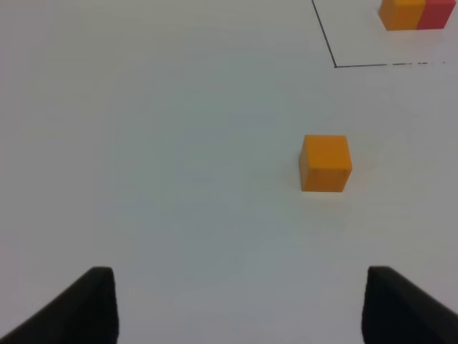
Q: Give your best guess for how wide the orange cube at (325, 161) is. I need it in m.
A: Around 0.048 m, I'd say.
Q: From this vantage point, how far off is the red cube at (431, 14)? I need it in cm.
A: About 54.9 cm.
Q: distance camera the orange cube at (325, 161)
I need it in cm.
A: 36.8 cm, roughly.
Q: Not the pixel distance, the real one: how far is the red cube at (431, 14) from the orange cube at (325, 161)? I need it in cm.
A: It comes to 31.3 cm.
